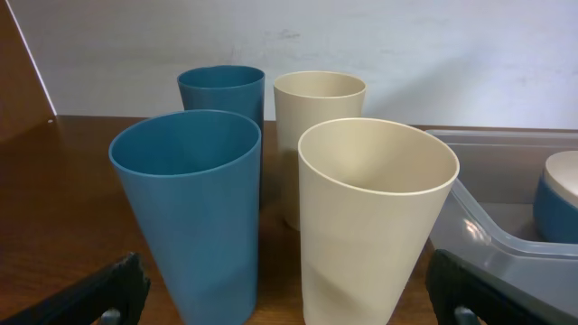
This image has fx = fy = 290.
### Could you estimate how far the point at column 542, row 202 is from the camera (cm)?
32.3 cm

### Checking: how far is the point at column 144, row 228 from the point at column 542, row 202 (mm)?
398 mm

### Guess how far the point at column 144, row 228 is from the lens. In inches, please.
6.9 in

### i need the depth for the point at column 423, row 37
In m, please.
0.541 m

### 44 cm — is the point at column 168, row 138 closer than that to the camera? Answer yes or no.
yes

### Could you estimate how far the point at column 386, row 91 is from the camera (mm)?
599 mm

